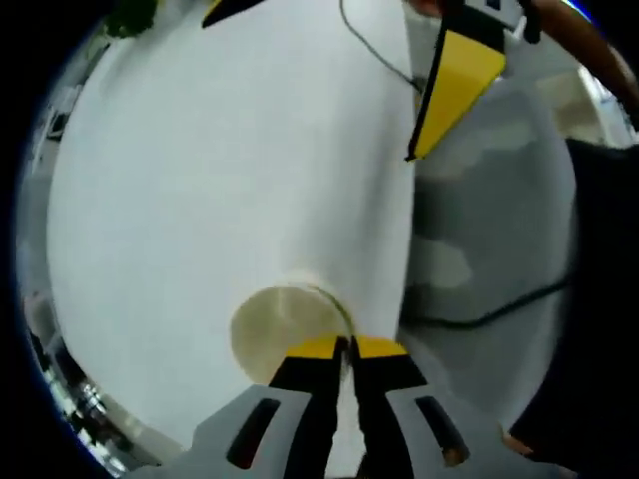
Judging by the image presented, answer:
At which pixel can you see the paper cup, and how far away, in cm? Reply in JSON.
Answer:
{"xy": [285, 329], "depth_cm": 10.3}

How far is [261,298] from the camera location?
10.0 centimetres

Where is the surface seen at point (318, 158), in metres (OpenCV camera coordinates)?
(-0.024, -0.093, 0.212)

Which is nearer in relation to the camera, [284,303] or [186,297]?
[284,303]

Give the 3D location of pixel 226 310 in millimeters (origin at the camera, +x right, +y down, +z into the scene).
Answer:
(-135, 77, 217)

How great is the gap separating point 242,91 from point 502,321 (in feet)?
1.313

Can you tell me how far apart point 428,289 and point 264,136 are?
267mm

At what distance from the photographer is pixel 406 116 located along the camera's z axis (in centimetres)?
21.5

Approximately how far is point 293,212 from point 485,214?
204 mm

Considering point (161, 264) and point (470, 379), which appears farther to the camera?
point (161, 264)

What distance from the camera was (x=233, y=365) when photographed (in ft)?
0.732

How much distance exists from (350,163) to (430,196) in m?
0.107

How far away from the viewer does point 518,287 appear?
5.89 inches

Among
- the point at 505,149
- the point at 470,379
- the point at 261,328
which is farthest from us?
the point at 470,379

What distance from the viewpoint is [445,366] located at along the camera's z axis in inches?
8.05

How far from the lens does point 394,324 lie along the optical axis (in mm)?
236

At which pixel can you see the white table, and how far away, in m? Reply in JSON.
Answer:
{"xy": [220, 180], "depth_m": 0.204}

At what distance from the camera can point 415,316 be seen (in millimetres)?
254

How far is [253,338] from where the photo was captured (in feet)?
0.330
